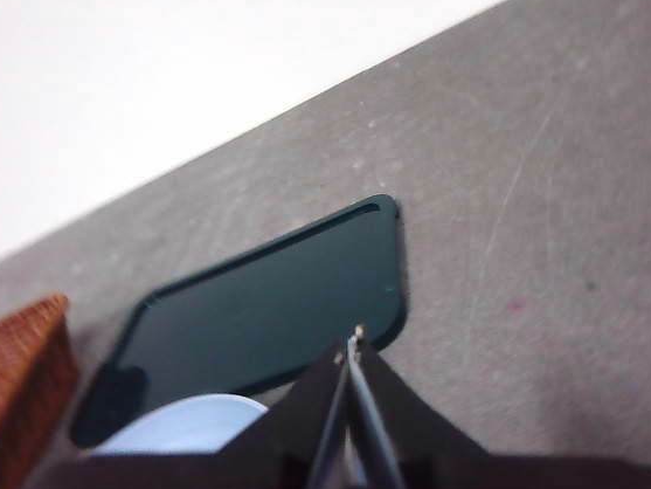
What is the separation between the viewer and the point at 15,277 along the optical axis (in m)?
0.795

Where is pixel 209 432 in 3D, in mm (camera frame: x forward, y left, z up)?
(305, 66, -108)

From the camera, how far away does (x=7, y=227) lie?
0.897m

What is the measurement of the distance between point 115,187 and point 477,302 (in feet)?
2.306

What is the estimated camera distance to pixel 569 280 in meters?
0.267

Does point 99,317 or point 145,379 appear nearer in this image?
point 145,379

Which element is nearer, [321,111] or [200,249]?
[200,249]

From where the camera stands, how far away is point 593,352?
0.230 m

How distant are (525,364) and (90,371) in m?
0.363

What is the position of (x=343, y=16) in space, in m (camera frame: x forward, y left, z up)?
(0.685, -0.023, 0.294)

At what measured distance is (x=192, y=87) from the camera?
748mm

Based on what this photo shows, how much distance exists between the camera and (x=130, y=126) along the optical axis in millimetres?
786

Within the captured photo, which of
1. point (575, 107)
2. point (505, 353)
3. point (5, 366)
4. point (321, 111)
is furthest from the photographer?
point (321, 111)

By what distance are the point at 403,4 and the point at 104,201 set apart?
0.543 metres

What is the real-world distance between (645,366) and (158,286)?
0.419 m

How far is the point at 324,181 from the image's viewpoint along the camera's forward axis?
0.507 meters

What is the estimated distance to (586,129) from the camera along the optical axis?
1.178 feet

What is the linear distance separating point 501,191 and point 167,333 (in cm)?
27.8

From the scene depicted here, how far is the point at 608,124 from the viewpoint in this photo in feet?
1.147

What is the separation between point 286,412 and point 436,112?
1.487ft

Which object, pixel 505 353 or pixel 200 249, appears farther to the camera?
pixel 200 249

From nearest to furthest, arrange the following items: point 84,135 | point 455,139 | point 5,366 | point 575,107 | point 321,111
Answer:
point 575,107
point 455,139
point 5,366
point 321,111
point 84,135

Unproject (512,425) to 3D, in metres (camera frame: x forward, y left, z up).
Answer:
(0.225, -0.081, -0.078)
